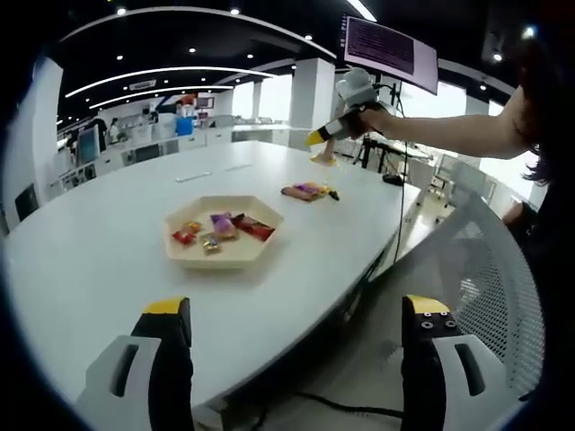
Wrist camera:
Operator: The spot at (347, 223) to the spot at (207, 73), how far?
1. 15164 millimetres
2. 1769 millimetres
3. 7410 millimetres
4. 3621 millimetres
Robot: 3. 7410 millimetres
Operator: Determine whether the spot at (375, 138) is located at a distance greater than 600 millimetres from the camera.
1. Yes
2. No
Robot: 1. Yes
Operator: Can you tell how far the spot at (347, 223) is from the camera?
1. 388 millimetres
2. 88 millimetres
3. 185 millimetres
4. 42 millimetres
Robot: 1. 388 millimetres
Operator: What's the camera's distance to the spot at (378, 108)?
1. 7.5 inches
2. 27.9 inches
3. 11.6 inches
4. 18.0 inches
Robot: 3. 11.6 inches
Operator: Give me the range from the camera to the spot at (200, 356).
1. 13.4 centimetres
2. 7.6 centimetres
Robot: 1. 13.4 centimetres
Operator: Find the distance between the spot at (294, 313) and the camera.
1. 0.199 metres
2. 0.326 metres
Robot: 1. 0.199 metres
